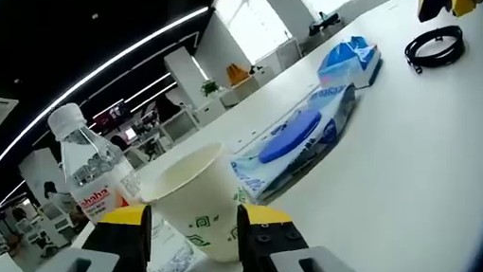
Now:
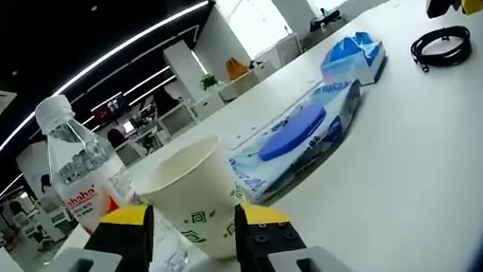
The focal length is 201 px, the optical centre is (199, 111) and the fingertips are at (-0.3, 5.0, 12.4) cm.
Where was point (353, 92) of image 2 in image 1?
[348, 96]
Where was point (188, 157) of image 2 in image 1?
[192, 164]
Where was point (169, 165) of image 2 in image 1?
[174, 171]
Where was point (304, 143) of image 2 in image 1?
[300, 145]
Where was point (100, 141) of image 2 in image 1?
[110, 146]
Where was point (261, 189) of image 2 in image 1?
[261, 188]
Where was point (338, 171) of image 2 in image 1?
[334, 171]
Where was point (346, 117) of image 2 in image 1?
[340, 120]
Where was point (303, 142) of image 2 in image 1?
[300, 144]
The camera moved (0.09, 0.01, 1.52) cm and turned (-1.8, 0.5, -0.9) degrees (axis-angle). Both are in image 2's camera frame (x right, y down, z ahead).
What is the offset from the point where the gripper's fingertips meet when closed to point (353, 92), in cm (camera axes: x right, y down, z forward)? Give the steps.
Match in image 1: (348, 96)
Lens distortion: too large to triangulate
Estimated depth ≈ 20.6 cm
Right of the camera ≈ 20.3 cm
Down from the camera ≈ -2.6 cm
From the fingertips = (right, down, depth) − fingertips = (20.3, -2.6, 20.6) − (-0.3, 5.0, 12.4) = (20.6, -7.6, 8.2) cm
Would the fingertips close on that exact spot? no
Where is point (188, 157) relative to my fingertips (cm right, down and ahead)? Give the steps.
Match in image 1: (192, 164)
Lens distortion: small
Without the rotation = (192, 164) rotated by (1.8, -0.5, 0.9) degrees = (190, 157)
Shift in x = 190 − 188 = 2 px, too small to triangulate
Estimated depth ≈ 15.2 cm
Right of the camera = (x − centre x) × depth / focal length = (188 − 199) × 15.2 / 201 = -0.8 cm
Down from the camera = (y − centre y) × depth / focal length = (157 − 111) × 15.2 / 201 = 3.5 cm
From the fingertips = (right, down, depth) − fingertips = (-0.8, 3.5, 15.2) − (-0.3, 5.0, 12.4) = (-0.5, -1.5, 2.8) cm
Would the fingertips close on that exact spot? no
